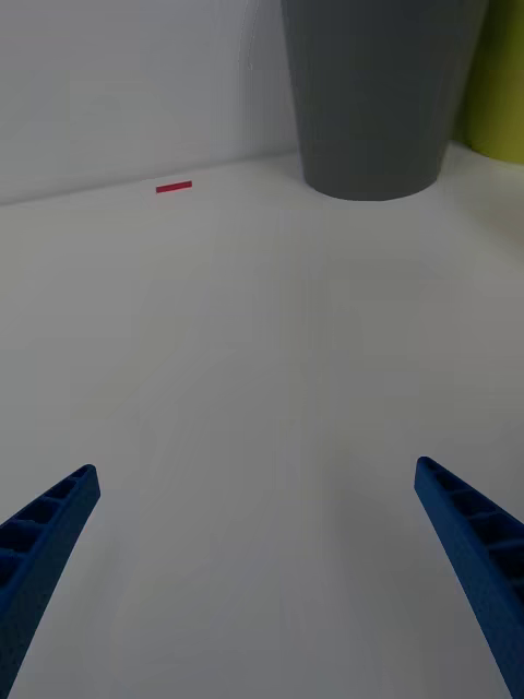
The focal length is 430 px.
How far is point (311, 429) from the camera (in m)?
0.256
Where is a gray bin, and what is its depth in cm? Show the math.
Pixel: (370, 98)
Endpoints: (295, 99), (460, 99)
Size in the image = 460 - 295 = 165 px
True size ~ 15.8 cm
Depth = focal length * true size / size in the image = 430 * 15.8 / 165 = 41.2 cm
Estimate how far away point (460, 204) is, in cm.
43.7
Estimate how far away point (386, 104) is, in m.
0.381
